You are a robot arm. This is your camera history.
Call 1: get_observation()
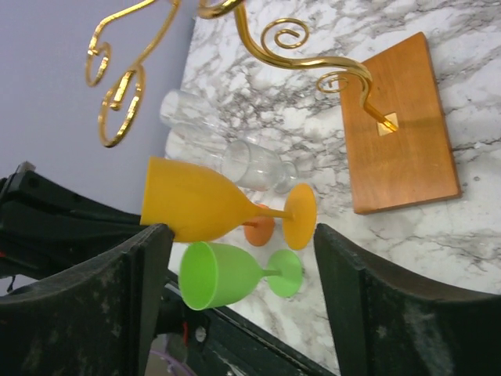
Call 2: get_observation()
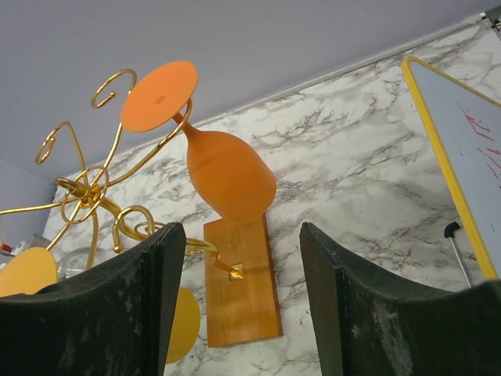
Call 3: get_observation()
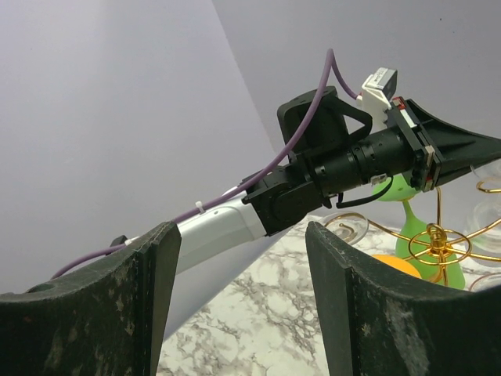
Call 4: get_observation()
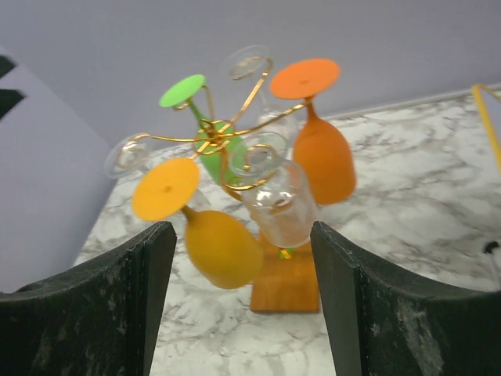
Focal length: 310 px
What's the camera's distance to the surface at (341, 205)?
24.1 inches
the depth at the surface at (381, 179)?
24.2 inches
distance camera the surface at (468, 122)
24.1 inches
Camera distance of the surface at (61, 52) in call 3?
25.7 inches
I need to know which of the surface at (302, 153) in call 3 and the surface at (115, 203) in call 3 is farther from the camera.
the surface at (115, 203) in call 3
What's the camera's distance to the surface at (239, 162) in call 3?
38.2 inches
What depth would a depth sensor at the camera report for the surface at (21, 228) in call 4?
30.1 inches
